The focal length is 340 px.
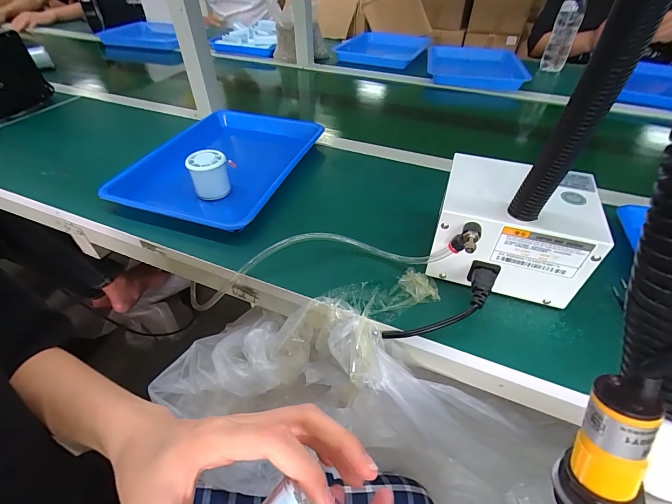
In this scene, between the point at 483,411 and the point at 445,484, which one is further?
the point at 445,484

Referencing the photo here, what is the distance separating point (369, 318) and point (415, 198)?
24.4 centimetres

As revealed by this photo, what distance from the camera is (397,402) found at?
14.78 inches

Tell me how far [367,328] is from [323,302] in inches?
2.36

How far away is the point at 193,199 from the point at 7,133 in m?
0.55

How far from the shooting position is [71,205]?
521 mm

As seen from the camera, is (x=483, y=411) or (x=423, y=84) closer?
(x=483, y=411)

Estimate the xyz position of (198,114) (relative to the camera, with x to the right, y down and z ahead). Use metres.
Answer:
(-0.311, -0.312, 0.777)

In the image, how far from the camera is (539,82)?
1076 mm

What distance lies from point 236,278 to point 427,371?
0.26m

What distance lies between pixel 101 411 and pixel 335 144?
0.57 meters

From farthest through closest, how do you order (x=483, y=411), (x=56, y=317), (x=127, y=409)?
(x=483, y=411) → (x=56, y=317) → (x=127, y=409)

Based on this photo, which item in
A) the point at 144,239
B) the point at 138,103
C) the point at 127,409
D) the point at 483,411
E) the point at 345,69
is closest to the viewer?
the point at 127,409

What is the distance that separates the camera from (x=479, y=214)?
35.3 cm

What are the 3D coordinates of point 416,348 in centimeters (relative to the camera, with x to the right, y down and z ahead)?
(9.0, 10.7, 38.0)

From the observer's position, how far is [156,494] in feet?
0.58

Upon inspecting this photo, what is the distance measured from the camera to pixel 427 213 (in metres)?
0.51

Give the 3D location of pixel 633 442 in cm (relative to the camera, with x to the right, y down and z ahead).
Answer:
(8.4, 5.4, 9.6)

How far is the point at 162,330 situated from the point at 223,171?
0.85m

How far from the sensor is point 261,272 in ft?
1.40

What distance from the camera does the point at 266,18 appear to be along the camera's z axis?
3.800 ft

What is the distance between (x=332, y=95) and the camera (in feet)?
3.30

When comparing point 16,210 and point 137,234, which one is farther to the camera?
point 16,210
